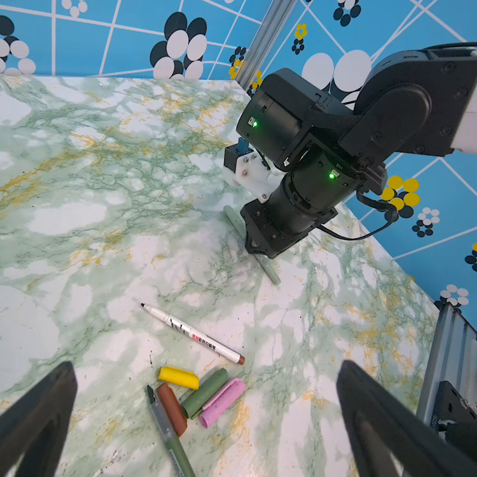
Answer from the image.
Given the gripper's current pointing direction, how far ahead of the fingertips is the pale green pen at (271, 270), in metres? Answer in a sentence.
The forward distance from the fingertips along the tool axis to the pale green pen at (271, 270) is 0.265 m.

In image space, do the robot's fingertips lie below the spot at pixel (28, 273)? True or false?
True.

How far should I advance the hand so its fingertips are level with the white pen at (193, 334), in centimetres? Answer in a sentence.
Ignoring sideways offset, the white pen at (193, 334) is ahead of the fingertips along the gripper's axis by 15.1 cm.

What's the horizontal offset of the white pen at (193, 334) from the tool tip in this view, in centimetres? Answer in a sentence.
To line the gripper up with the white pen at (193, 334), it needs to move 1.0 cm left.

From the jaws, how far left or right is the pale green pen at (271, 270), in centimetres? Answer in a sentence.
Laterally, the pale green pen at (271, 270) lies away from the gripper tips by 10.3 cm right.

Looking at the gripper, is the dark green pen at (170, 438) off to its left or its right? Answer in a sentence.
To line up with the dark green pen at (170, 438), the gripper must shift left.

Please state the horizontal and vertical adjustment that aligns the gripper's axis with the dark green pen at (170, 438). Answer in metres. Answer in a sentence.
To center the dark green pen at (170, 438) on the tool axis, the gripper moves 0.030 m left and 0.178 m down.

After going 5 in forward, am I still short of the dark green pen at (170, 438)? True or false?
False.

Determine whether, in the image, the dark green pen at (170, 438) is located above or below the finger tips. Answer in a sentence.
The dark green pen at (170, 438) appears below the finger tips in the image.

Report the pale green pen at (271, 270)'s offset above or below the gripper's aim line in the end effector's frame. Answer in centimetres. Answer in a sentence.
The up/down move of the end effector in its own frame that lines it up with the pale green pen at (271, 270) is 15.3 cm down.

